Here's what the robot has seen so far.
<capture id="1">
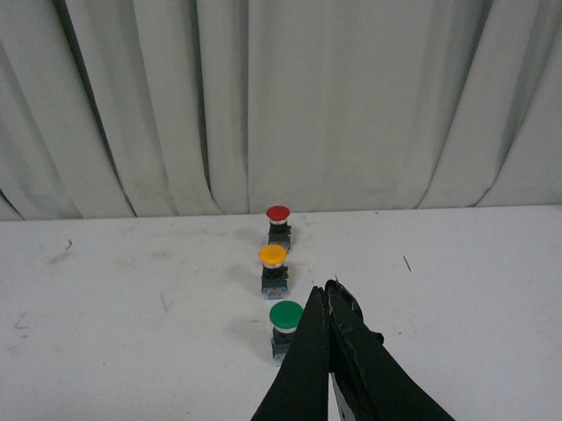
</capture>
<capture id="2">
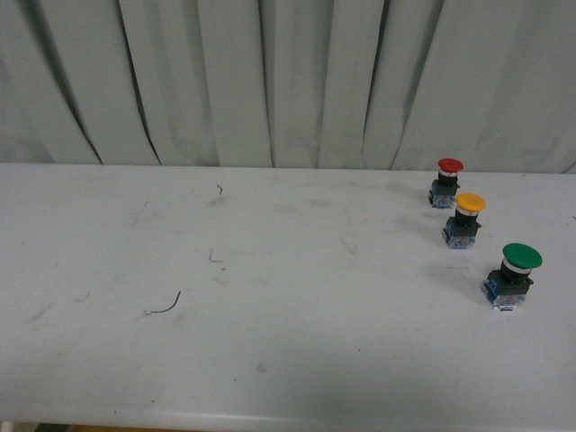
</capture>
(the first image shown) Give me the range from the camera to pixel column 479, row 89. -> Roughly 537 millimetres
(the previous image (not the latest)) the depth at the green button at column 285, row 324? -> Roughly 373 millimetres
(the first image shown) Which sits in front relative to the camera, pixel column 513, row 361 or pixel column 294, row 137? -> Pixel column 513, row 361
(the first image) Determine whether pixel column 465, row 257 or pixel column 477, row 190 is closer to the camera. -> Pixel column 465, row 257
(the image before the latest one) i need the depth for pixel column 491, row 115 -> Roughly 564 millimetres
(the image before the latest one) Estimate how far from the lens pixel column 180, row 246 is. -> Roughly 621 millimetres
